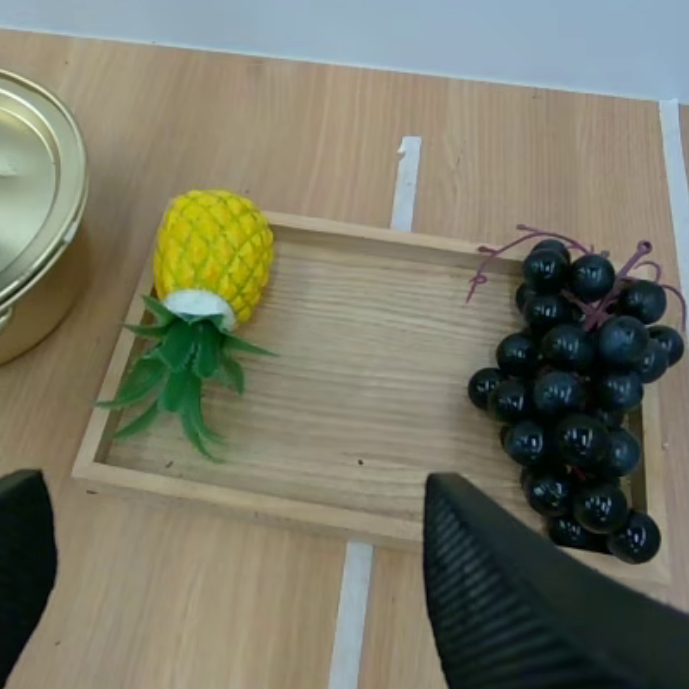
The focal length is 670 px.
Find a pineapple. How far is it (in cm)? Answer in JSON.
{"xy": [214, 246], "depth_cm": 30.9}
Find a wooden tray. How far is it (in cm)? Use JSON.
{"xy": [337, 430], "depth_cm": 32.6}
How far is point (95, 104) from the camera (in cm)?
44.3
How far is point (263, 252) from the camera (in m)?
0.33
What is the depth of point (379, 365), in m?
0.34
